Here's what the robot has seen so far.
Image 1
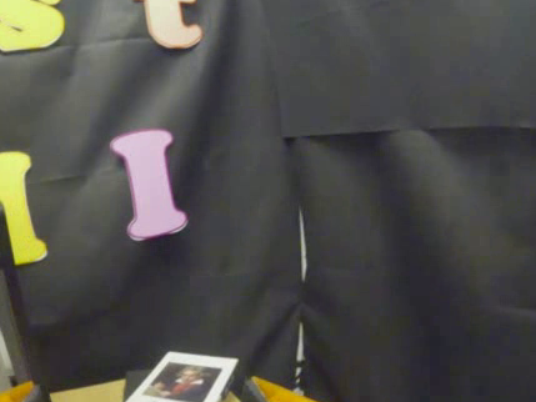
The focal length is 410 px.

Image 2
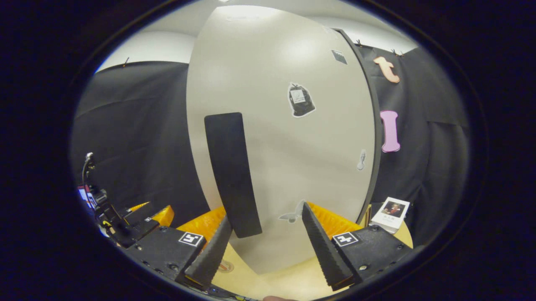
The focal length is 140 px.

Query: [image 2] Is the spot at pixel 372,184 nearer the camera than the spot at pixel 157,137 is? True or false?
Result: True
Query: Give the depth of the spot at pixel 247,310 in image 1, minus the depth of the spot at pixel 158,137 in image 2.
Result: 71.3 cm
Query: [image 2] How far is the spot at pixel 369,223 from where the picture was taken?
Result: 48.4 cm
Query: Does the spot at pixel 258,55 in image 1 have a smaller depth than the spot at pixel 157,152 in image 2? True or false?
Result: False
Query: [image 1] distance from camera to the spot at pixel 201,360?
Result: 83.0 cm
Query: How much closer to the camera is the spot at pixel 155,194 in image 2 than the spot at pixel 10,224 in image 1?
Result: 32.2 cm
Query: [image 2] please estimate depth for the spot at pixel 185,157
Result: 51.3 cm
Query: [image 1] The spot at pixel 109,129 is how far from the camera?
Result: 94.1 cm
